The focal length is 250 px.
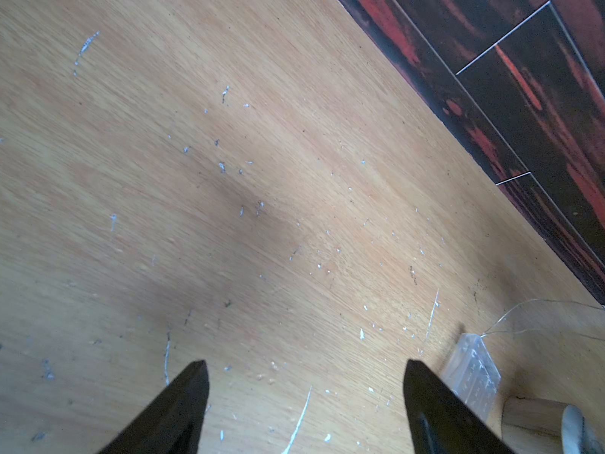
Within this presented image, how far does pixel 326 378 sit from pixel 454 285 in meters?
0.21

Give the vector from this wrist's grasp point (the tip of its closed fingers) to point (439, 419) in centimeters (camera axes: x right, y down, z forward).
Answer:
(3.9, -0.2, -2.5)

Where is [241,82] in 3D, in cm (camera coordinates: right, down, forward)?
(-5.2, -11.5, 21.6)

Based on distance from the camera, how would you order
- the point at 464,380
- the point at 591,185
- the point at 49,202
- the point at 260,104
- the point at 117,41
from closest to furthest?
1. the point at 49,202
2. the point at 117,41
3. the point at 260,104
4. the point at 464,380
5. the point at 591,185

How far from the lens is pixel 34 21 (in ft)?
0.48

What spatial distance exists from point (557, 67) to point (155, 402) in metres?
0.52

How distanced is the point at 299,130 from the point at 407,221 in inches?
6.00

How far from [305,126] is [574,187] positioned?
0.51m

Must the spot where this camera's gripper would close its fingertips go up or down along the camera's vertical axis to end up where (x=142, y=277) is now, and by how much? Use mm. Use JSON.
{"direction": "up", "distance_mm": 25}

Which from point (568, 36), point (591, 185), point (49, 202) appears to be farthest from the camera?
point (591, 185)

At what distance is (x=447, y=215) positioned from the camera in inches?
13.40

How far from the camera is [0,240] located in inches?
4.52

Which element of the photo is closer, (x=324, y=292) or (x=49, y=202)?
(x=49, y=202)

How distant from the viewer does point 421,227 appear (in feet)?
0.98

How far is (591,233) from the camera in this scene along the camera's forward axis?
504mm

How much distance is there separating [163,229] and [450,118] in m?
0.46

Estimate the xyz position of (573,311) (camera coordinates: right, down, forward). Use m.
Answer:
(0.531, 0.154, 0.501)

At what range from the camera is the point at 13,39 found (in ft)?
0.46

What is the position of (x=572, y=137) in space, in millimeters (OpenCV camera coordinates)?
(409, -128, 391)

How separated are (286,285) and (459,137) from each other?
0.42 meters

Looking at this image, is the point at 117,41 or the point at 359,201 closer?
the point at 117,41

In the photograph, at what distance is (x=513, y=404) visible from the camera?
28.8cm

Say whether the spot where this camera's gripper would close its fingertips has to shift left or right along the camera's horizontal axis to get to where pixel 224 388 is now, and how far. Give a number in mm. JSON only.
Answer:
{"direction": "left", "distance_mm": 45}

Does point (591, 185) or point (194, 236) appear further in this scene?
point (591, 185)

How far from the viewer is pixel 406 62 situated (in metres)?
0.39

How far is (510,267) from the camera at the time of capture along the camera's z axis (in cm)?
40.1

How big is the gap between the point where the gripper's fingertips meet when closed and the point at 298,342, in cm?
8.8
